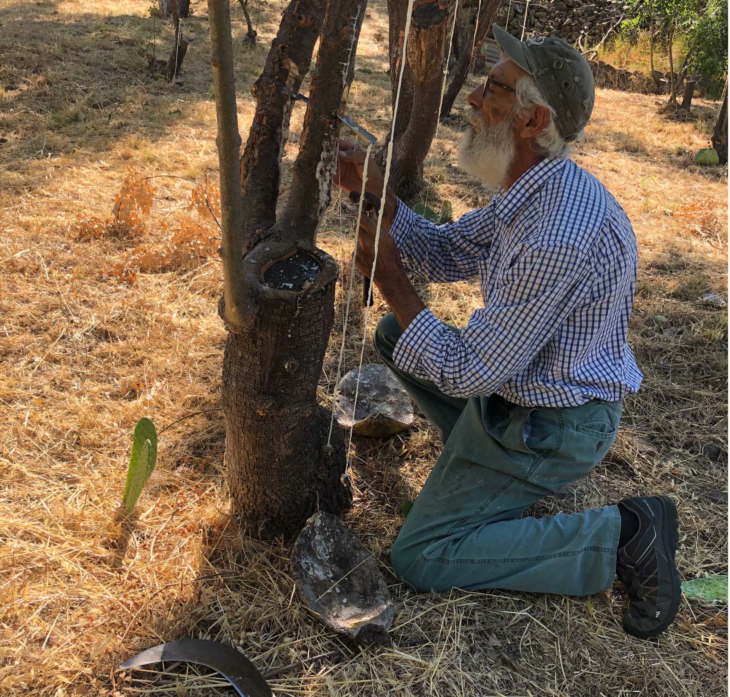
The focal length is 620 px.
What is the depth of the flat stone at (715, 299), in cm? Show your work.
Endpoints: (702, 295), (726, 303)
Actual size ≈ 14.8 cm
Size in the image = √((726 - 702)² + (303 - 295)²) = 25 px
Depth = focal length × actual size / size in the image = 620 × 14.8 / 25 = 367.0 cm
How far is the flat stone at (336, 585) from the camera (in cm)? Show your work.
Endpoints: (299, 534), (386, 634)
Actual size ≈ 38.0 cm
Size in the image = √((386 - 299)² + (634 - 534)²) = 133 px
Depth = focal length × actual size / size in the image = 620 × 38.0 / 133 = 177.1 cm
